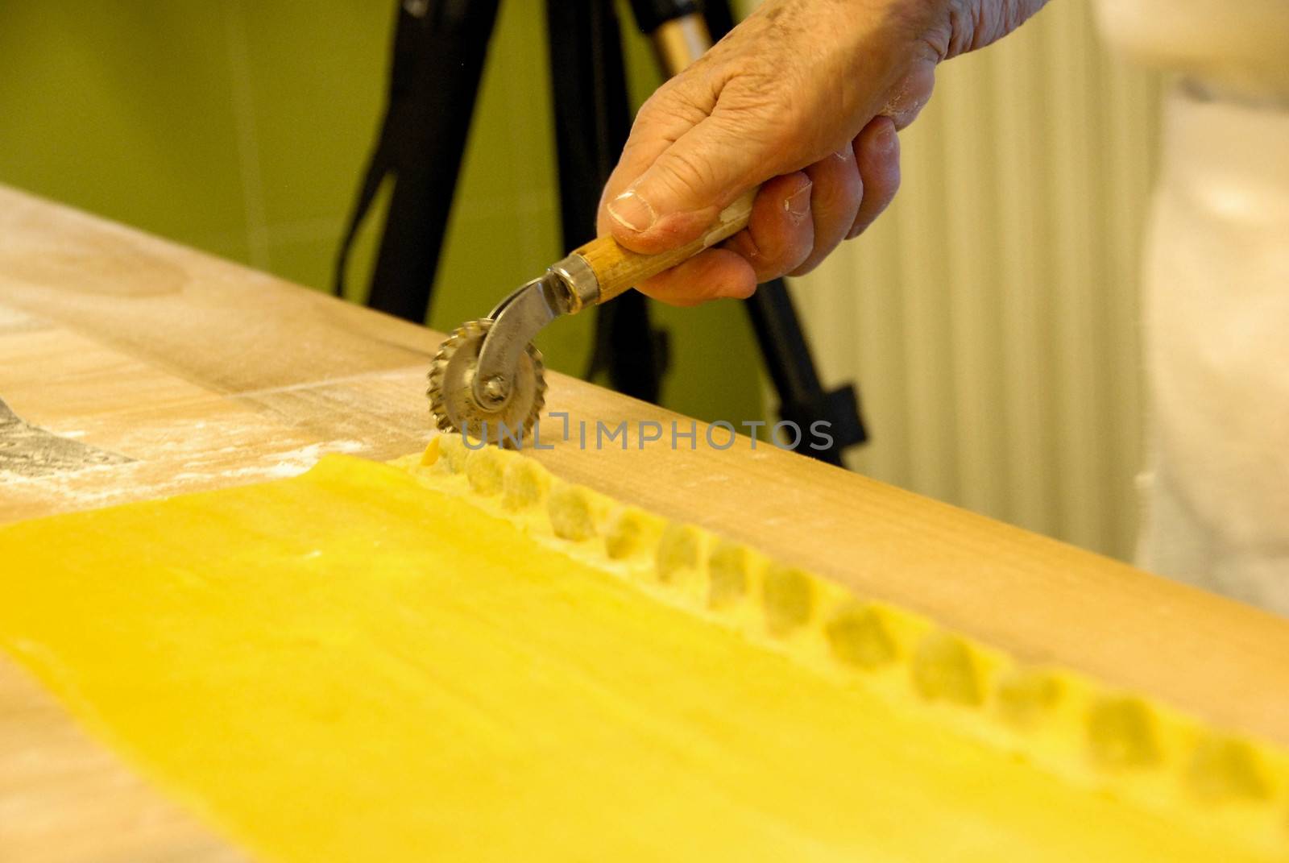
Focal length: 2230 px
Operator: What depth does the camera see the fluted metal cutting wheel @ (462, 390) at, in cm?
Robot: Roughly 70.4cm.
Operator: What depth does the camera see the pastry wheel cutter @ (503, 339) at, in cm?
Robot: Roughly 70.6cm.
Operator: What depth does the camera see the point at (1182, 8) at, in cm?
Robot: Roughly 71.8cm.
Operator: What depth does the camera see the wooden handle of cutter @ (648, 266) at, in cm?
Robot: Roughly 75.4cm.
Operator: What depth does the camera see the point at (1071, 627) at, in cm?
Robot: Roughly 55.6cm.
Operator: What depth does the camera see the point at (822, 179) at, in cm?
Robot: Roughly 85.7cm.
